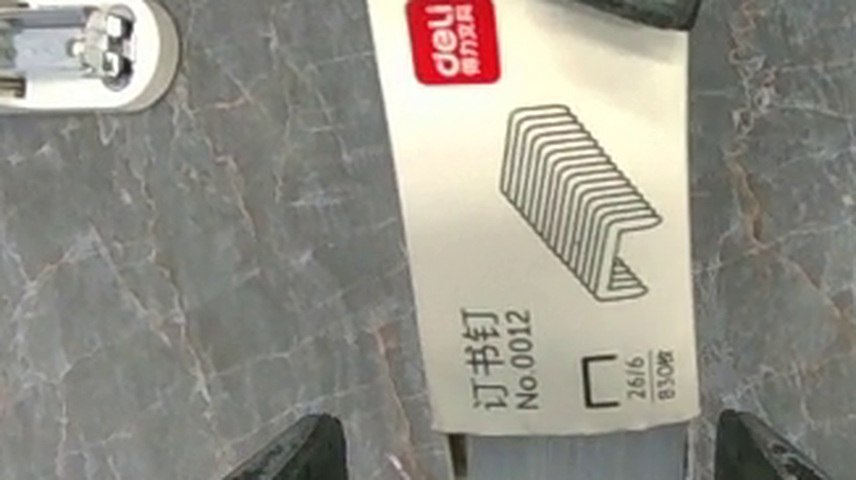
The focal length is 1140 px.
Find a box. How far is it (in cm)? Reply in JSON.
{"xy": [544, 216], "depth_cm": 11.2}
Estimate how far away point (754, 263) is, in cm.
21.8
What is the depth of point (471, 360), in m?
0.122
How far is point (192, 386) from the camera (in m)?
0.264
